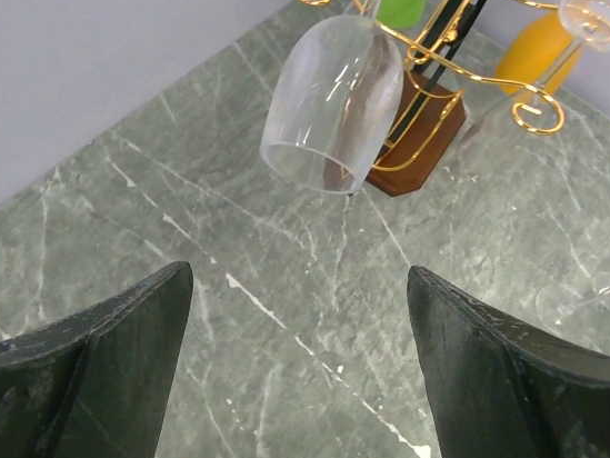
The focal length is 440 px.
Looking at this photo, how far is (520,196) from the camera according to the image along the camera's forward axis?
2.030ft

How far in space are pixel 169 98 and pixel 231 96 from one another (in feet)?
0.30

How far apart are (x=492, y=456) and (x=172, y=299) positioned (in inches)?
3.53

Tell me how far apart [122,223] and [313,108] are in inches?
15.90

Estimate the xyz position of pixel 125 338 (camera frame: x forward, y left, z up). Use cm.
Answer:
(9.4, 3.9, -2.4)

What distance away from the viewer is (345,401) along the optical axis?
49.0 cm

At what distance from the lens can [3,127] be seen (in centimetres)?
48.1

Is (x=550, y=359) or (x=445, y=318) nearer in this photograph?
(x=550, y=359)

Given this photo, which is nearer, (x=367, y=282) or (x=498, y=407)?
(x=498, y=407)

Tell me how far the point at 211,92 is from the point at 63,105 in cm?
20.4

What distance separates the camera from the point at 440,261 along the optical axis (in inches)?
22.34

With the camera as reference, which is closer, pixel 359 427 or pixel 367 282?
pixel 359 427

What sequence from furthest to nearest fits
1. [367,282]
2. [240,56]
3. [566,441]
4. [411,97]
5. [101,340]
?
[240,56] → [411,97] → [367,282] → [101,340] → [566,441]

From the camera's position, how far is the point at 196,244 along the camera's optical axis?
1.801 feet

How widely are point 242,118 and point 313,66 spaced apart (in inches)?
16.43

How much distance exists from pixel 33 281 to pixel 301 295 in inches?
12.57

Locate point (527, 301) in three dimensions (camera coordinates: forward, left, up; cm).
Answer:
(55.5, -28.4, -9.3)

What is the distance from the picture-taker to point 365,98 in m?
0.23

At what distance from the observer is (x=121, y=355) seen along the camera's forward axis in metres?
0.09

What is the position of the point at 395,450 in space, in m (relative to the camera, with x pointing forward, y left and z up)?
(0.474, -0.098, -0.240)

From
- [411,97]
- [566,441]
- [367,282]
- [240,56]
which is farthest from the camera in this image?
[240,56]

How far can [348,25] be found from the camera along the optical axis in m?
0.24

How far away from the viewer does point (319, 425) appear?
0.48 metres
